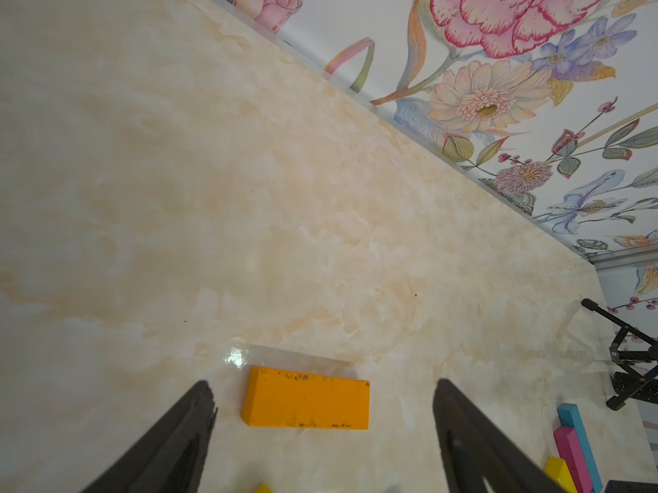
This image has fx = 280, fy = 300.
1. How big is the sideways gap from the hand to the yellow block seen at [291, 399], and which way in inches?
Roughly 0.8 inches left for the yellow block seen at [291, 399].
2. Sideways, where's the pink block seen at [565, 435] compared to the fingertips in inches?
11.7 inches right.
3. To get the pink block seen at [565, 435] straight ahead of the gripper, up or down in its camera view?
In the picture, down.
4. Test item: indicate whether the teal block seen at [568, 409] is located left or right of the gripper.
For the teal block seen at [568, 409], it's right.
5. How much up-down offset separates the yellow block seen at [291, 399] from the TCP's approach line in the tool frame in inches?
Approximately 2.6 inches down.
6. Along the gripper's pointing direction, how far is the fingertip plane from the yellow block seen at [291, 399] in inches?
1.8 inches forward.
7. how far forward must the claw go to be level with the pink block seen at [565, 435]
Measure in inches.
Roughly 5.5 inches ahead of the tips.
